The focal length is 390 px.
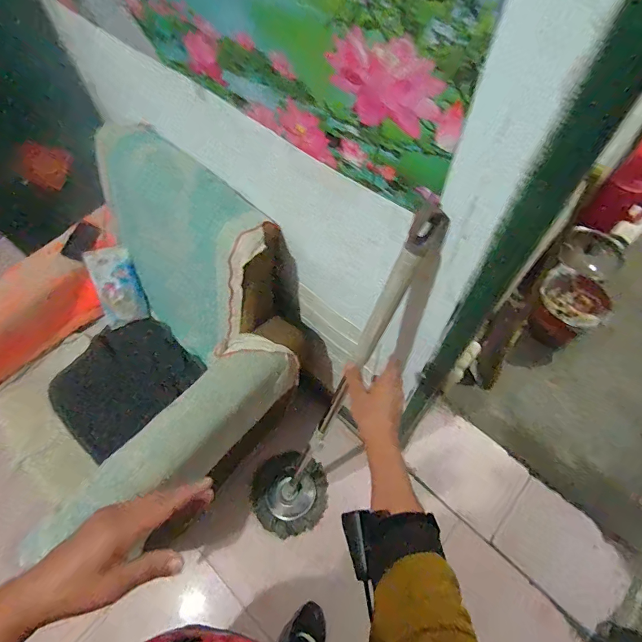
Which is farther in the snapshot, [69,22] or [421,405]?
[421,405]

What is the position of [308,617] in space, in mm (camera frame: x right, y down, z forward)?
(-34, 789, 1047)

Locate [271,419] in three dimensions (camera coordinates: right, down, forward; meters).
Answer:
(-0.160, 0.316, 1.262)

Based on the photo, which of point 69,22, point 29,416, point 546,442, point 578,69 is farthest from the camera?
point 546,442

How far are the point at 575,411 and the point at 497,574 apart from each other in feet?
1.846

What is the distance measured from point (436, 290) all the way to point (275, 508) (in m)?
0.916

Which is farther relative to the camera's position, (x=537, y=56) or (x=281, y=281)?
(x=281, y=281)

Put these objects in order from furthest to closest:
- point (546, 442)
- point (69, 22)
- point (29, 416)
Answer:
point (546, 442), point (29, 416), point (69, 22)

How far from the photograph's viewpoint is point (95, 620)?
3.286ft

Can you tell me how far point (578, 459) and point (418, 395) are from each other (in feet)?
1.660

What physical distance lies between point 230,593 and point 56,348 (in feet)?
2.717

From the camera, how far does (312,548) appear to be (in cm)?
113.4

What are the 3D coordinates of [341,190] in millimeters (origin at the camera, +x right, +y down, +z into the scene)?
(40, -260, 783)

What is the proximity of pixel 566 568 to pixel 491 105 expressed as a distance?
1.228m

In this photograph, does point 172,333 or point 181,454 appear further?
point 172,333

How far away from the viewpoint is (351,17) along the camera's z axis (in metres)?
0.374

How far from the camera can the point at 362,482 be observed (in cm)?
116.7

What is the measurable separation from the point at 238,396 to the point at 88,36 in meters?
0.785

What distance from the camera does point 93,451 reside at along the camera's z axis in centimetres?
104.2

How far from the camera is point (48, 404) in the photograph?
3.492 feet

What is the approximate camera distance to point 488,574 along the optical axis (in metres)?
1.110

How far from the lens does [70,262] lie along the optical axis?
39.99 inches

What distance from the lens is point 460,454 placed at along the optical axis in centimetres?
125.0
